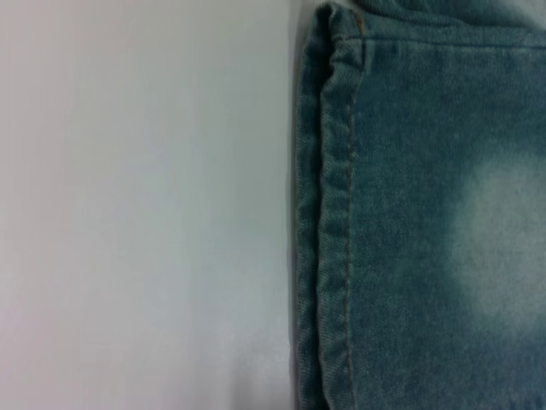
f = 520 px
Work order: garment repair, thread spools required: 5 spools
Operator: From where the camera sits, does pixel (246, 174) lie nearer than pixel (377, 387)? Return a boolean.
Robot: True
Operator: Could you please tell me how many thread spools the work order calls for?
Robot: The work order calls for 5 spools.
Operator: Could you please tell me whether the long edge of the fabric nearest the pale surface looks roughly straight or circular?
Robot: Roughly straight
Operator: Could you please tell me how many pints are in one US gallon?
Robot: Eight pints
Operator: Say the depth of pixel (273, 38). Give it in centimetres.
Robot: Around 17.9cm.
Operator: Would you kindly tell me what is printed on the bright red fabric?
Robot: The fabric is blue, not red.
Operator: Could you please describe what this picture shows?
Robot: A piece of faded blue denim with stitched edges lies on the right, beside a plain, pale surface on the left.
